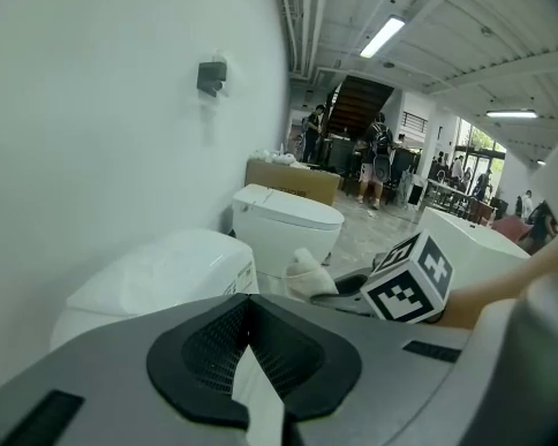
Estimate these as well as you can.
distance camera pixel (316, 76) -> 3.60 meters
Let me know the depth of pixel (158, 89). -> 0.34 meters
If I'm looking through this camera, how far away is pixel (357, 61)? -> 2.73 meters
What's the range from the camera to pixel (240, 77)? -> 0.55 meters
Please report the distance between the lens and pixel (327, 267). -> 1.42 meters
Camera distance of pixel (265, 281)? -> 1.16 meters
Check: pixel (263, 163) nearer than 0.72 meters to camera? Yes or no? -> No
